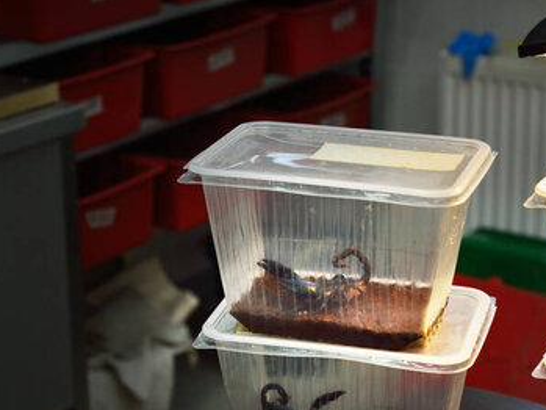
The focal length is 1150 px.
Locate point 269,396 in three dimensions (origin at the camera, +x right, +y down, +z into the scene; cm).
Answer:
(0, 17, 101)

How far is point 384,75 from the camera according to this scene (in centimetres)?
346

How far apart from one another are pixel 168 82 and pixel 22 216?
0.70m

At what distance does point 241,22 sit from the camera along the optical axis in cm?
293

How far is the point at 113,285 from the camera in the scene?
2830 millimetres

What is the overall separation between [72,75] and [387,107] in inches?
46.6

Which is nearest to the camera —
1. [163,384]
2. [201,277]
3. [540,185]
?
[540,185]

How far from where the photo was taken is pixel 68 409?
7.27 ft

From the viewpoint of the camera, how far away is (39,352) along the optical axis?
6.92ft

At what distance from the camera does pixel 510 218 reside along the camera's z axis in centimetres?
317

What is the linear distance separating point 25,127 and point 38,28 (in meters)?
0.37

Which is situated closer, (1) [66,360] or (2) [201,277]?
(1) [66,360]

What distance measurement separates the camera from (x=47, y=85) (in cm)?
205

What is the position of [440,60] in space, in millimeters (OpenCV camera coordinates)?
(458, -396, 3161)

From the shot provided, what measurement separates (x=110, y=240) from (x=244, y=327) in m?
1.55

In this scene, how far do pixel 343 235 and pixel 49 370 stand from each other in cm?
128

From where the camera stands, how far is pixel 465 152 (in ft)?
3.42

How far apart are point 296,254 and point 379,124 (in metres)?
2.58

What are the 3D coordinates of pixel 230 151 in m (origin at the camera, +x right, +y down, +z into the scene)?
(-0.04, -0.05, 1.06)

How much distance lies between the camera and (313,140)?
1.07 meters

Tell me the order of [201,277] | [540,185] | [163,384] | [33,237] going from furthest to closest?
1. [201,277]
2. [163,384]
3. [33,237]
4. [540,185]

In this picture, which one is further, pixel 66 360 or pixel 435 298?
pixel 66 360
